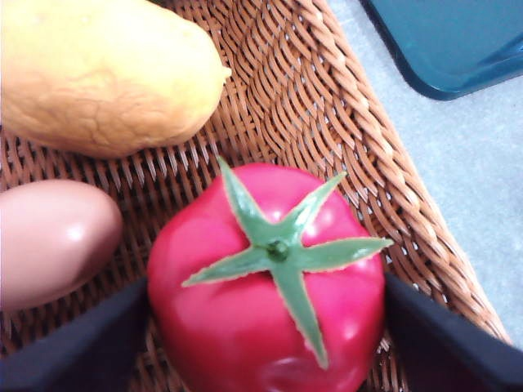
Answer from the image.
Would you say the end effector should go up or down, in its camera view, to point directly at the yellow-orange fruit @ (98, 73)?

up

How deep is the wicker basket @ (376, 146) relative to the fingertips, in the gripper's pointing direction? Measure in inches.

1.3 in

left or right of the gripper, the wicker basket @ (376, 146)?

right

